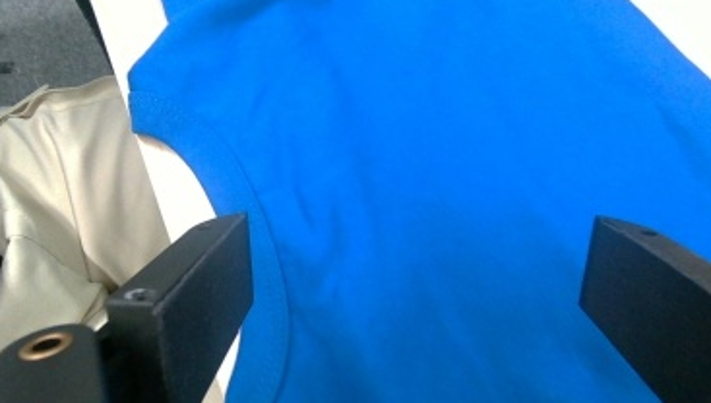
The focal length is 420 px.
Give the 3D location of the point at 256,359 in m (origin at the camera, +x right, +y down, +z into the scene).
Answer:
(-0.032, 0.051, 0.137)

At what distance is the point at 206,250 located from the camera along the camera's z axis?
0.079m

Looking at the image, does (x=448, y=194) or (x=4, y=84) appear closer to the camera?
(x=448, y=194)

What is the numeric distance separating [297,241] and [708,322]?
120mm

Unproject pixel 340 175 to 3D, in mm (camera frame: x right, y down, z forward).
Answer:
(-6, -10, 166)

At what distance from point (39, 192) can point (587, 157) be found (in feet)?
1.301

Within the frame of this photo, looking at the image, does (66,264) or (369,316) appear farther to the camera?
(66,264)

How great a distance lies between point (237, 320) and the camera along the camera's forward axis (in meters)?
0.092

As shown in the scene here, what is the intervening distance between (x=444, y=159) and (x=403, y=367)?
80mm

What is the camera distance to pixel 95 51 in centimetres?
117.5

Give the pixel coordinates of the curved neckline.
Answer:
(256, 212)

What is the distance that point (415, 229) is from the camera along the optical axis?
0.510 ft

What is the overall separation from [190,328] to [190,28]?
0.174 m

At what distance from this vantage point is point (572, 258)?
0.483 ft

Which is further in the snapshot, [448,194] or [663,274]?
[448,194]

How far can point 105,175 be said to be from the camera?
362 mm

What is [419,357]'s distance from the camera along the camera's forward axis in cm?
13.6

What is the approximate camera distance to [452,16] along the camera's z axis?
0.660 ft
